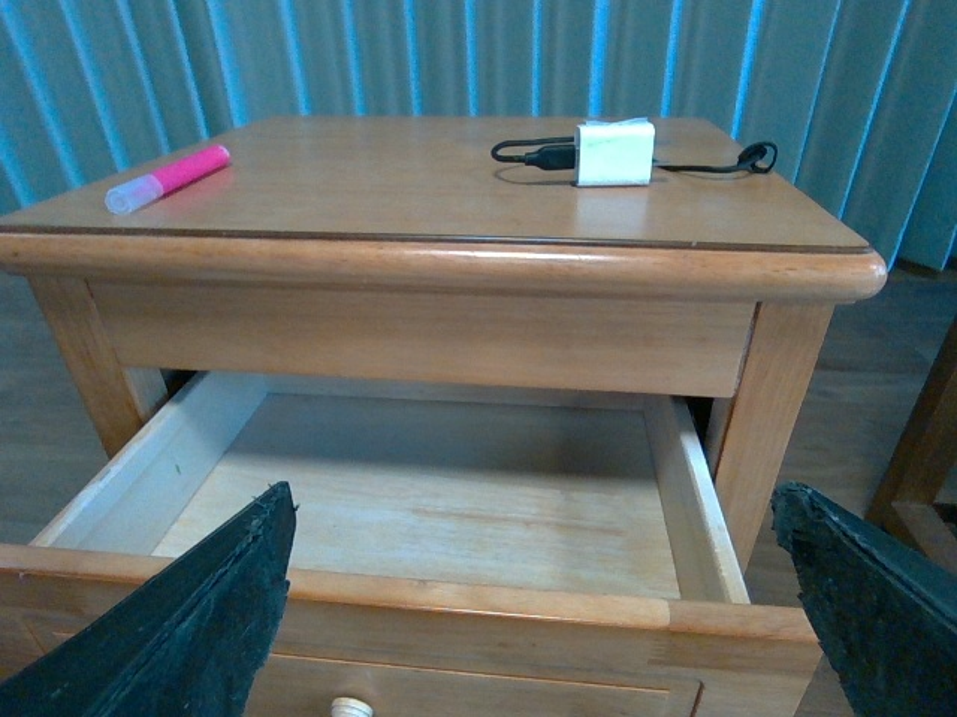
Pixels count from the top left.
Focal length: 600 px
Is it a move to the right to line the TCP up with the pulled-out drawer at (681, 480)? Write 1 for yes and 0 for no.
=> 1
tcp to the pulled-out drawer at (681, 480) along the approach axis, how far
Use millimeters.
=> 207
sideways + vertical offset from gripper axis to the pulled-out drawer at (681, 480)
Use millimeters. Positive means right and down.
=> [116, 176]
